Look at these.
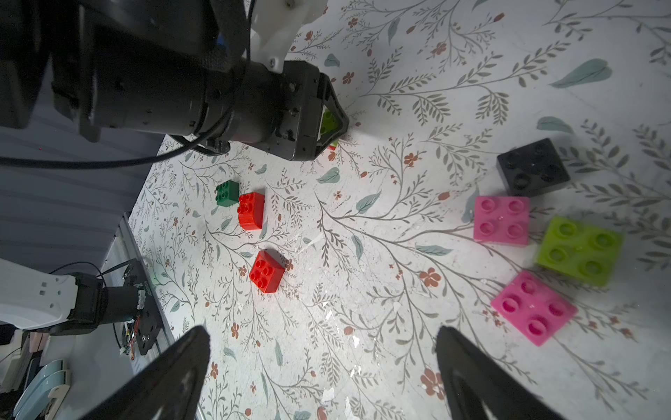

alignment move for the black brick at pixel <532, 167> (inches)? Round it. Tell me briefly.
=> Just 6 inches right and 1 inch up.
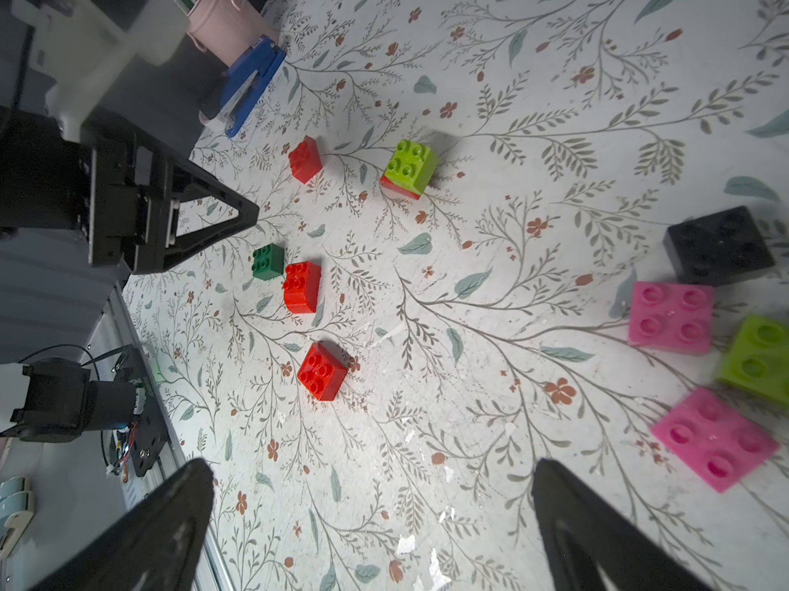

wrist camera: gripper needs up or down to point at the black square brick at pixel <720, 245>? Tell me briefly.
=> Camera frame says up.
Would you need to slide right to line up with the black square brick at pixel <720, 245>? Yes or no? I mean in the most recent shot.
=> Yes.
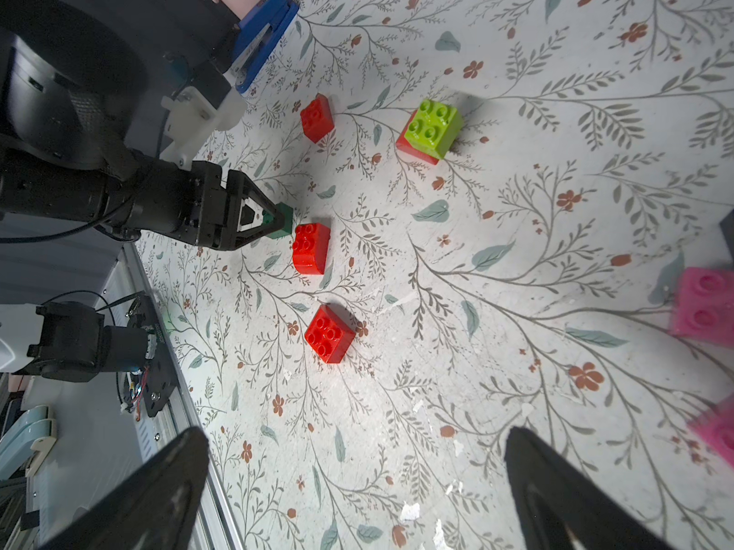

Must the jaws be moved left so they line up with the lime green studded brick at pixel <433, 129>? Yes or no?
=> No.
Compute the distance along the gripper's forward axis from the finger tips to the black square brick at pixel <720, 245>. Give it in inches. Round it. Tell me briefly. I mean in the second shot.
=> Close to 4 inches.
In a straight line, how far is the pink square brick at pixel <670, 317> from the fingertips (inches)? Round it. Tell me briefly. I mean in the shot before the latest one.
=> About 7 inches straight-line.
